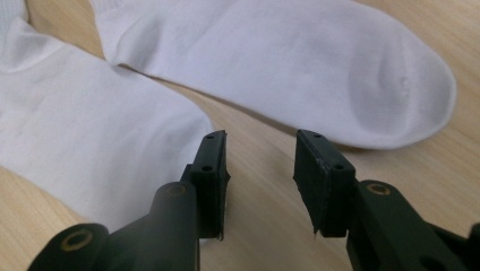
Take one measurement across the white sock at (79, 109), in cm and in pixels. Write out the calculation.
True size ~ 8.1 cm
Edges: (35, 183), (107, 63)
Apparent size = sqrt((107 - 35)**2 + (183 - 63)**2) = 140 px
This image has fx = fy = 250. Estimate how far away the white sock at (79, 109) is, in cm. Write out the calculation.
Depth = focal length * true size / apparent size = 250 * 8.1 / 140 = 14.5 cm
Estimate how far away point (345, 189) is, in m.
0.071
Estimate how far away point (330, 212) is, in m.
0.072
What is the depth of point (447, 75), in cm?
13.6
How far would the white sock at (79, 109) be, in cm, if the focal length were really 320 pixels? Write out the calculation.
Depth = focal length * true size / apparent size = 320 * 8.1 / 140 = 18.5 cm
